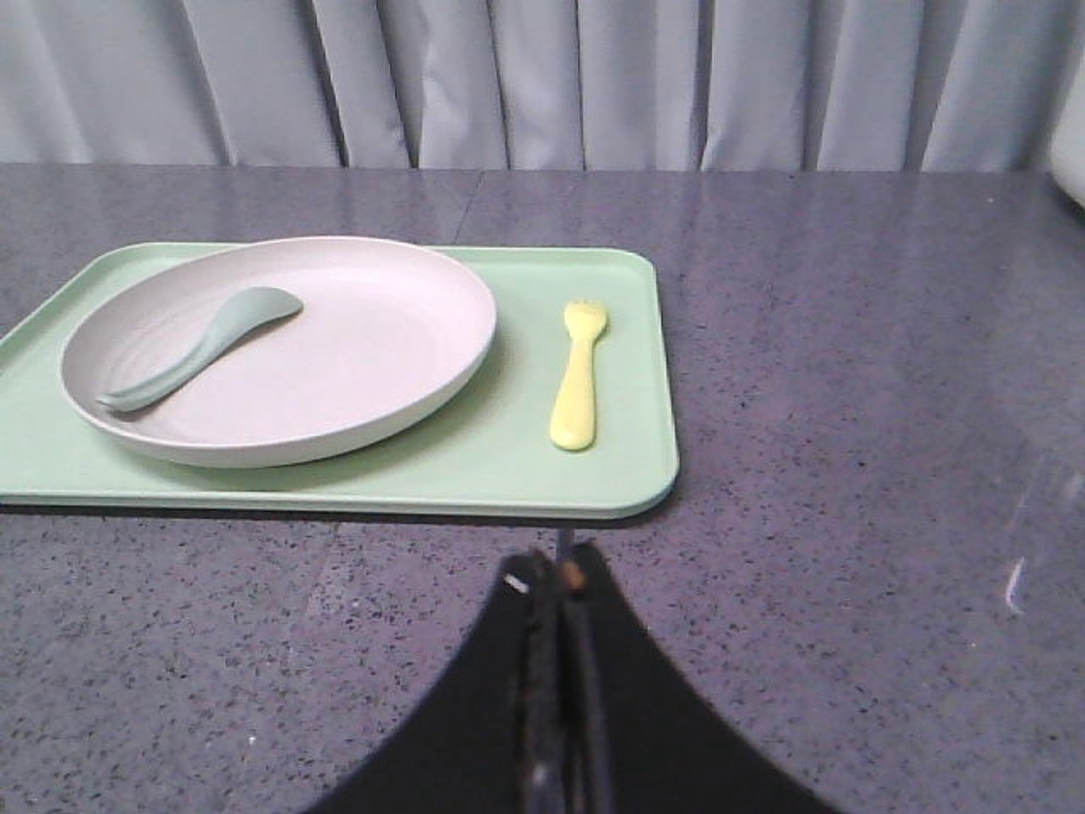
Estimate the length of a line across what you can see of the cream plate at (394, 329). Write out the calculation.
True size ≈ 21.7 cm
Opposite edges: (67, 391), (496, 313)
Size in pixels = √((496 - 67)² + (391 - 313)²) = 436 px
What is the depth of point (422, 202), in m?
0.697
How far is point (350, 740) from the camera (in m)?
0.279
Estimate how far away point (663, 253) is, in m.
0.601
